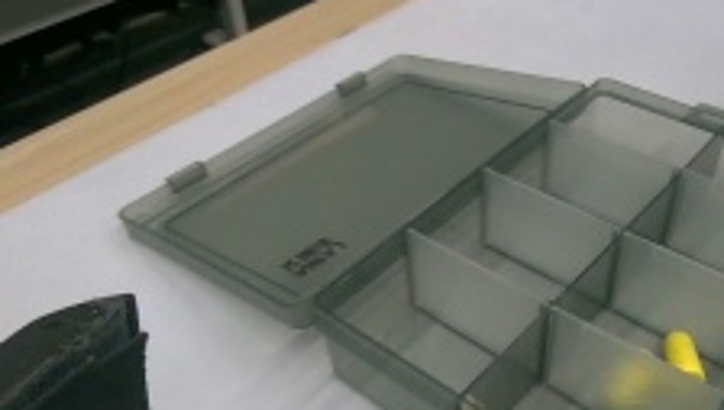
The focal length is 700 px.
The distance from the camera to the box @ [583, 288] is 24.0 cm.
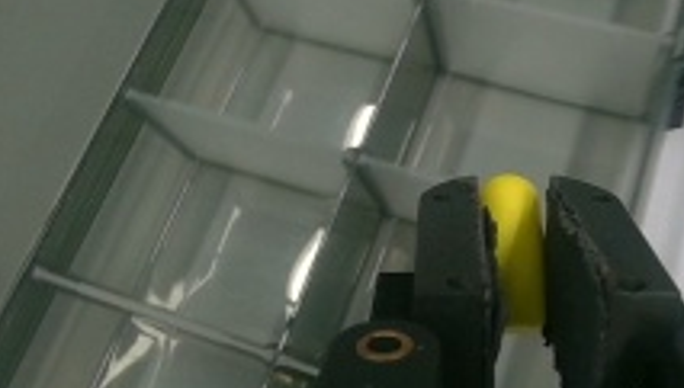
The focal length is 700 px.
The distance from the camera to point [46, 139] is 23.0 cm.
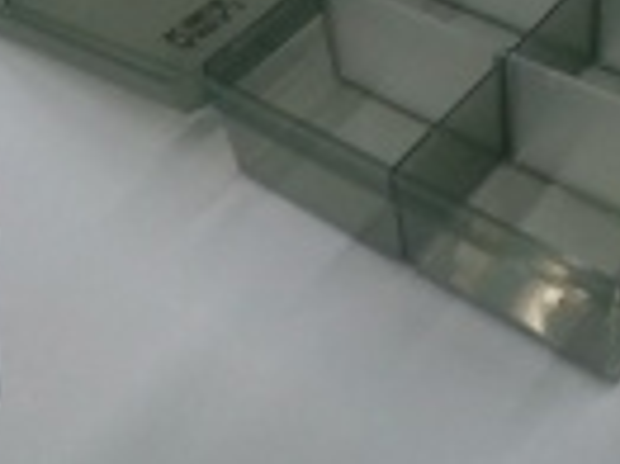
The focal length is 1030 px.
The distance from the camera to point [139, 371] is 26.0 cm.
